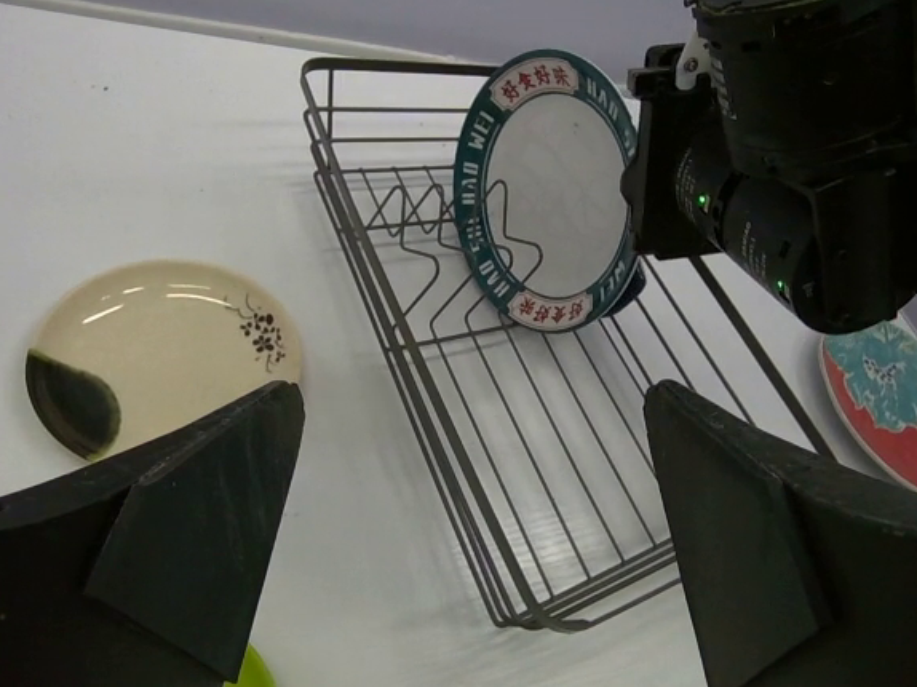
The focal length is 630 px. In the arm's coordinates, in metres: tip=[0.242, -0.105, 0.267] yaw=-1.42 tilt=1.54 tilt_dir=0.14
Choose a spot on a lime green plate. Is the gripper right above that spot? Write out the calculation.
Lime green plate: pixel (254, 673)
Going straight down, the gripper lands at: (320, 618)
Error right in the image ≈ -0.029 m
Error up in the image ≈ -0.030 m
Image right, in the arm's axes = (cos(yaw), sin(yaw)) = (cos(-1.42), sin(-1.42)) = (0.150, -0.989)
Image up, in the arm's axes = (-sin(yaw), cos(yaw)) = (0.989, 0.150)
Move = error right × image right + error up × image up = -0.029 × (0.150, -0.989) + (-0.030) × (0.989, 0.150) = (-0.034, 0.024) m
Target = tip + move = (0.242, -0.105) + (-0.034, 0.024) = (0.208, -0.081) m
Distance to move = √((-0.034)² + 0.024²) = 0.042 m
Lined up (within 0.02 m)? 0.042 ≥ 0.02, so no
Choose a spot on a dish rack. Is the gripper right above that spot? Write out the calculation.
Dish rack: pixel (527, 417)
Going straight down, the gripper lands at: (320, 618)
Error right in the image ≈ 0.130 m
Error up in the image ≈ 0.150 m
Image right, in the arm's axes = (cos(yaw), sin(yaw)) = (cos(-1.42), sin(-1.42)) = (0.150, -0.989)
Image up, in the arm's axes = (-sin(yaw), cos(yaw)) = (0.989, 0.150)
Move = error right × image right + error up × image up = 0.130 × (0.150, -0.989) + 0.150 × (0.989, 0.150) = (0.168, -0.106) m
Target = tip + move = (0.242, -0.105) + (0.168, -0.106) = (0.410, -0.211) m
Distance to move = √(0.168² + (-0.106)²) = 0.199 m
Lined up (within 0.02 m)? 0.199 ≥ 0.02, so no
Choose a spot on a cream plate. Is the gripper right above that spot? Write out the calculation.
Cream plate: pixel (154, 344)
Going straight down, the gripper lands at: (320, 618)
Error right in the image ≈ -0.129 m
Error up in the image ≈ 0.149 m
Image right, in the arm's axes = (cos(yaw), sin(yaw)) = (cos(-1.42), sin(-1.42)) = (0.150, -0.989)
Image up, in the arm's axes = (-sin(yaw), cos(yaw)) = (0.989, 0.150)
Move = error right × image right + error up × image up = -0.129 × (0.150, -0.989) + 0.149 × (0.989, 0.150) = (0.128, 0.150) m
Target = tip + move = (0.242, -0.105) + (0.128, 0.150) = (0.370, 0.045) m
Distance to move = √(0.128² + 0.150²) = 0.197 m
Lined up (within 0.02 m)? 0.197 ≥ 0.02, so no
